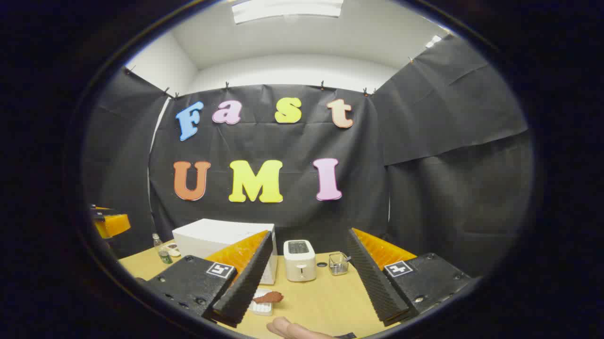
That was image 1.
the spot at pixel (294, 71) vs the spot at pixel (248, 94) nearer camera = the spot at pixel (248, 94)
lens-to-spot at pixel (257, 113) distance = 40.9 inches
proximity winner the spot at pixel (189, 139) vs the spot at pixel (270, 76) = the spot at pixel (189, 139)
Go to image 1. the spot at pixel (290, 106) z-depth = 42.0 inches
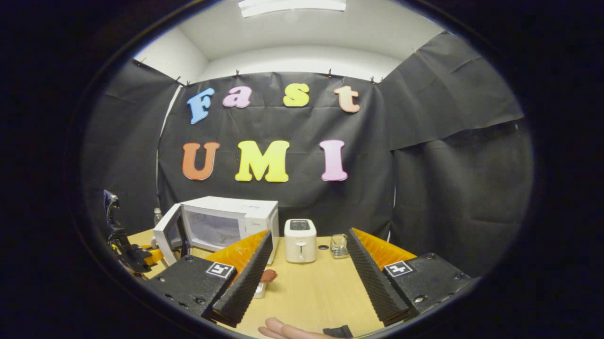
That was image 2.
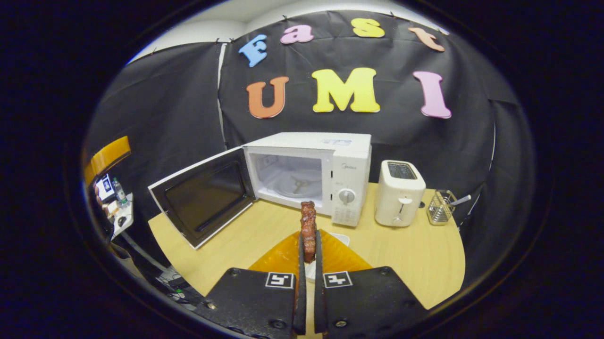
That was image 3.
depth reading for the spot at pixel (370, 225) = 16.9 inches
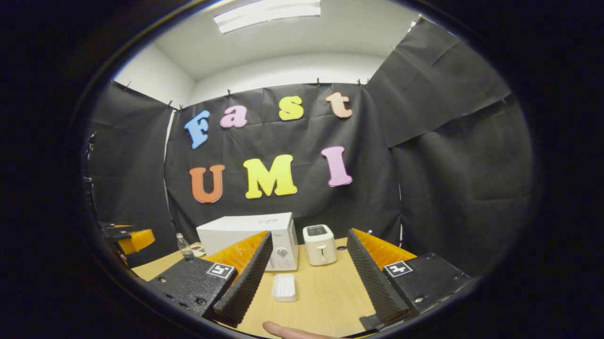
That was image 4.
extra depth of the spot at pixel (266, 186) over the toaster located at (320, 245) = 17.5 inches
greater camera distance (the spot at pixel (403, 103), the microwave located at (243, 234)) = the spot at pixel (403, 103)
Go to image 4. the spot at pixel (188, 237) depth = 35.0 inches
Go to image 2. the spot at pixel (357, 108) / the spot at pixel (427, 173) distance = 29.3 inches
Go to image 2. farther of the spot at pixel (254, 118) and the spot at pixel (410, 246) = the spot at pixel (254, 118)
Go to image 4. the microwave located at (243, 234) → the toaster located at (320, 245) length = 12.9 inches
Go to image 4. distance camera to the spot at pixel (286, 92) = 45.7 inches
